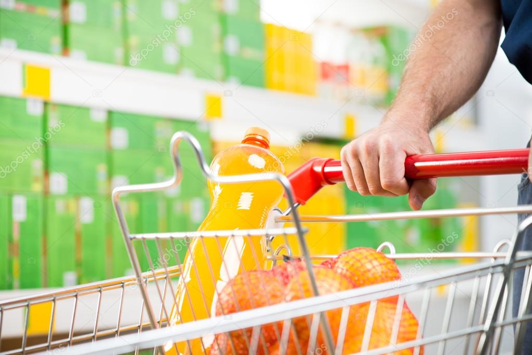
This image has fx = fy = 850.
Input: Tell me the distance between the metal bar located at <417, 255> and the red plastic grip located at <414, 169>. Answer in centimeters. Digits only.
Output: 12.7
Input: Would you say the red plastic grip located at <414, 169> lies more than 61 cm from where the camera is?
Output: Yep.
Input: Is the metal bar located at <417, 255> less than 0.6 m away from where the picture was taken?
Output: Nope.
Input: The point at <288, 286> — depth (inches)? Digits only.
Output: 43.6
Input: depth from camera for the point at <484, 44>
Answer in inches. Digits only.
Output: 63.5
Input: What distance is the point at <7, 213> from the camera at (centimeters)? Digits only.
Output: 186.8
